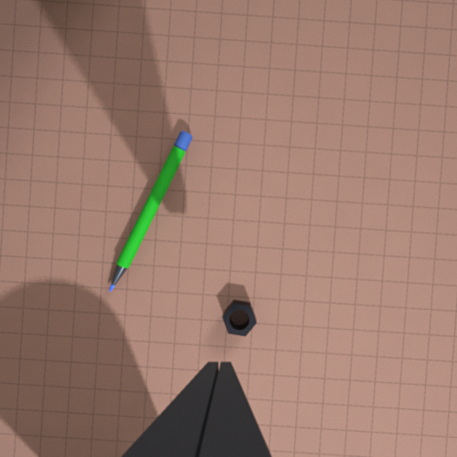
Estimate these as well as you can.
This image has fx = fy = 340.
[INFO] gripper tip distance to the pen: 8.9 cm.
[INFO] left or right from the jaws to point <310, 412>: Right.
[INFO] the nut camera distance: 18.1 cm.
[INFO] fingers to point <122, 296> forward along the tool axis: 5.3 cm.
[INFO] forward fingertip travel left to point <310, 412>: 5.6 cm.
